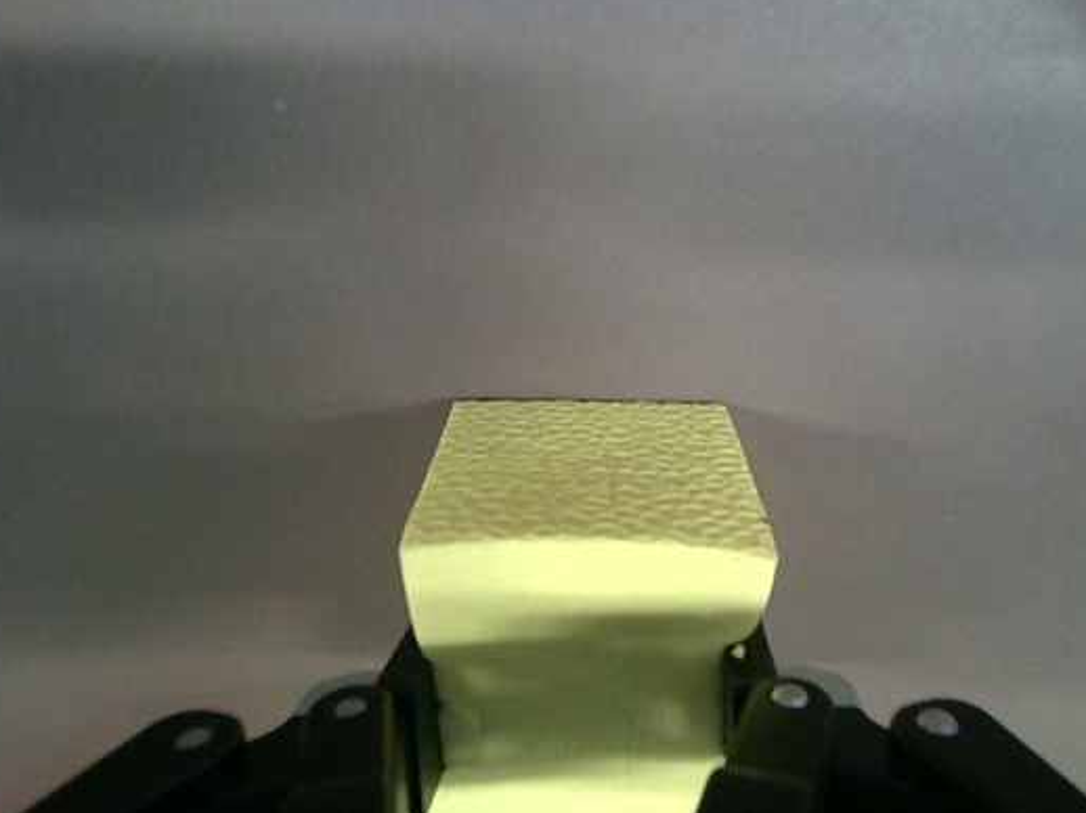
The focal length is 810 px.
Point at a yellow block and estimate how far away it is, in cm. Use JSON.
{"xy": [590, 543], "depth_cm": 11.4}
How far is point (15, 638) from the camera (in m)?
0.198
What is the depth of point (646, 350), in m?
0.177
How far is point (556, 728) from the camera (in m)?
0.121
